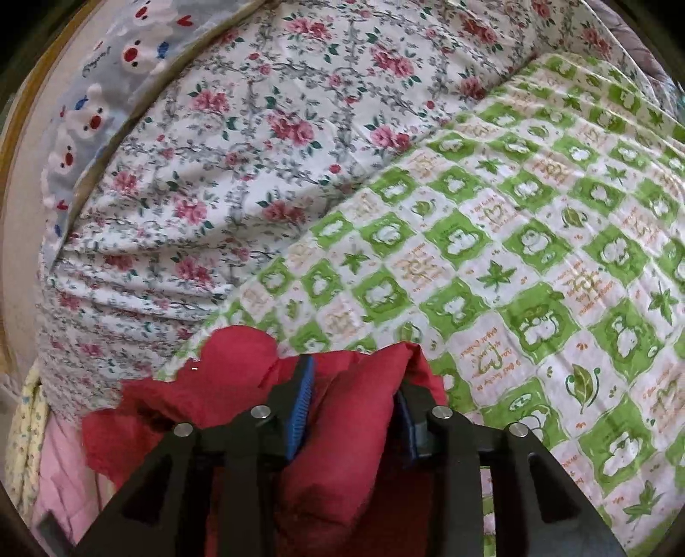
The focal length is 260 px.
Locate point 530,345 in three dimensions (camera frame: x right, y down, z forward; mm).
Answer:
(92, 26, 106)

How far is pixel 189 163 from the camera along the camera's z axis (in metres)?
0.231

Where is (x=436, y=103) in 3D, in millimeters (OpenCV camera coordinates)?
(100, -215, 227)

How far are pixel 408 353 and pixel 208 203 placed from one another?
25.9 cm

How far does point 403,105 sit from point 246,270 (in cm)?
26.7

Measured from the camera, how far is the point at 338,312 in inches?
8.30

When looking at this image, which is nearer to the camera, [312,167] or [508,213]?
[508,213]

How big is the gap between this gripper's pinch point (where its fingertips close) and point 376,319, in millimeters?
63

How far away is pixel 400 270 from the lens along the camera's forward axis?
19.1 cm

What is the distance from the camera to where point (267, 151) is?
243 millimetres

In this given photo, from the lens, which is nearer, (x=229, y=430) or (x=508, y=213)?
(x=229, y=430)

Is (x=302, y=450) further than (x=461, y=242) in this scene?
No

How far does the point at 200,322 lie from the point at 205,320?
1.2cm

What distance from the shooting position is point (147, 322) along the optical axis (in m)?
0.302

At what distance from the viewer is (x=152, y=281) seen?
27.7 centimetres

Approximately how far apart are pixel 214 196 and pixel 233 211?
0.102 feet

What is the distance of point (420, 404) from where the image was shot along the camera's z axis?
0.085 m

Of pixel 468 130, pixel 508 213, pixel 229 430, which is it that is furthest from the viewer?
pixel 468 130

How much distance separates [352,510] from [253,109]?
32.9cm

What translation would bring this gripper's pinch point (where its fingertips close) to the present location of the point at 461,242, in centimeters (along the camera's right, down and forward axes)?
(7.9, -7.2, 4.0)

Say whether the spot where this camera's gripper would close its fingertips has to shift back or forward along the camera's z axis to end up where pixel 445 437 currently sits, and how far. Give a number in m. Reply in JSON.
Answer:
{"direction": "back", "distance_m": 0.063}

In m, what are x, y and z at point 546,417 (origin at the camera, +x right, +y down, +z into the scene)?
(0.089, 0.055, 0.083)

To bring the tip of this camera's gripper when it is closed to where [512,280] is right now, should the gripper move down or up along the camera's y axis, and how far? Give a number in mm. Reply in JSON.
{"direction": "up", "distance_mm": 44}

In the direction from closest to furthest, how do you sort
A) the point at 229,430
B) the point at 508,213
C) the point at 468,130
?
the point at 229,430, the point at 508,213, the point at 468,130

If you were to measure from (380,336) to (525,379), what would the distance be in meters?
0.100

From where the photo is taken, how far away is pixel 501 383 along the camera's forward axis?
108 mm

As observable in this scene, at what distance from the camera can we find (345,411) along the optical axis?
83 mm
